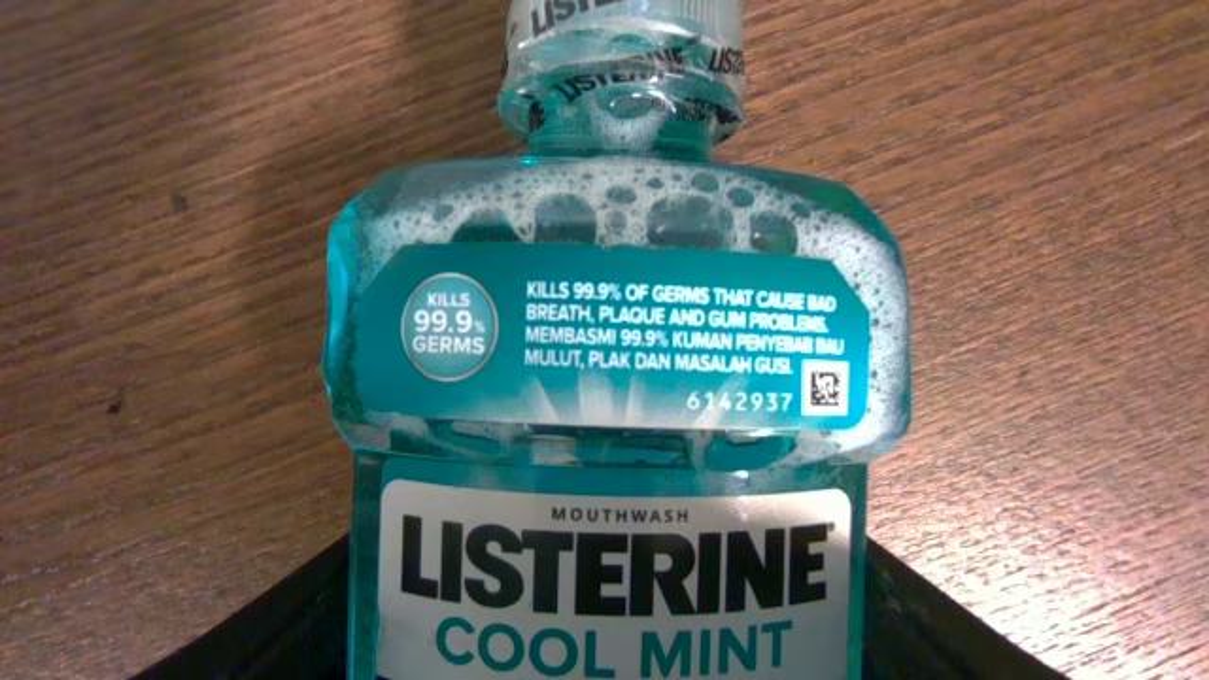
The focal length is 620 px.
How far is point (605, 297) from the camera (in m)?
0.063
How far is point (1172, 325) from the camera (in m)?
0.111
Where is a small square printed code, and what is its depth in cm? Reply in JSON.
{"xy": [824, 374], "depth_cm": 6.6}
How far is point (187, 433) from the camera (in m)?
0.105
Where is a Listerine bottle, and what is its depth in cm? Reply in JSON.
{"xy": [618, 361], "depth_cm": 6.3}
